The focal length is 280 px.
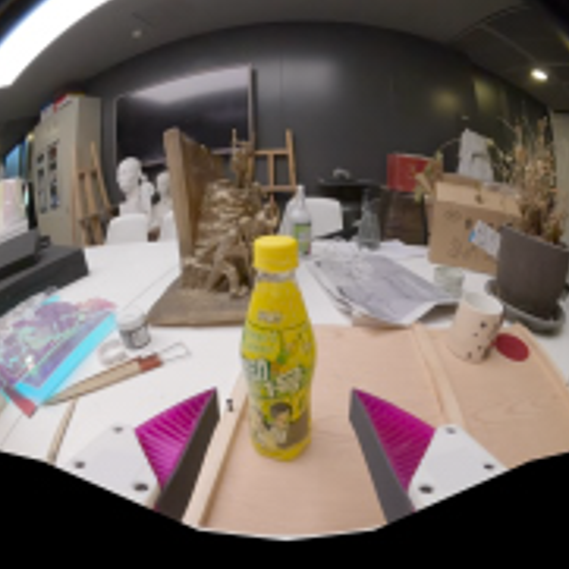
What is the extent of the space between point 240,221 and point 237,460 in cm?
42.2

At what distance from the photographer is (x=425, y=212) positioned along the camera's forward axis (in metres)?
1.808

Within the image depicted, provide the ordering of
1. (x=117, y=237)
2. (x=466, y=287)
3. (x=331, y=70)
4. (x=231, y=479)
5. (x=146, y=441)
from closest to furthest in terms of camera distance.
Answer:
(x=146, y=441) < (x=231, y=479) < (x=466, y=287) < (x=117, y=237) < (x=331, y=70)

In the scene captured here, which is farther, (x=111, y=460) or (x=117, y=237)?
(x=117, y=237)

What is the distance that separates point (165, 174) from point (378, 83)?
2192mm

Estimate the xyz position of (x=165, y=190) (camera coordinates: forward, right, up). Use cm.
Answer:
(230.1, -111.8, 88.9)

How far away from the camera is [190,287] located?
603 mm

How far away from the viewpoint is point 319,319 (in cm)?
53.2

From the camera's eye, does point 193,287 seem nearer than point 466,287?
Yes

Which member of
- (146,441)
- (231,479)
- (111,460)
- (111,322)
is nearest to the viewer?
(111,460)

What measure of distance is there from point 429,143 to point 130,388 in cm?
282.4

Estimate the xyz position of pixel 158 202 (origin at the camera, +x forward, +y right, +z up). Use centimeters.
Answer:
(237.2, -120.8, 79.2)

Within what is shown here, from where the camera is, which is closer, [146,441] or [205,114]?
[146,441]

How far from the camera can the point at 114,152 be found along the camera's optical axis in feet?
7.364

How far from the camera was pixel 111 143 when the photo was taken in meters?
2.297

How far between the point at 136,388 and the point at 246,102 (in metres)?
2.457

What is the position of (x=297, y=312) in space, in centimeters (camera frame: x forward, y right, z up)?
(19.6, 0.9, -2.0)

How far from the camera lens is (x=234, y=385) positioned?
1.198 ft

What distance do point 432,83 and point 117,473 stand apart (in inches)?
123.04

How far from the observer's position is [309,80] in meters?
1.991

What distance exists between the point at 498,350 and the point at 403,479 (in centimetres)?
47.8

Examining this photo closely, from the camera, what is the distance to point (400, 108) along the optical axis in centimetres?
200.8

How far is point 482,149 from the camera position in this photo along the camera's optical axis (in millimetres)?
1661
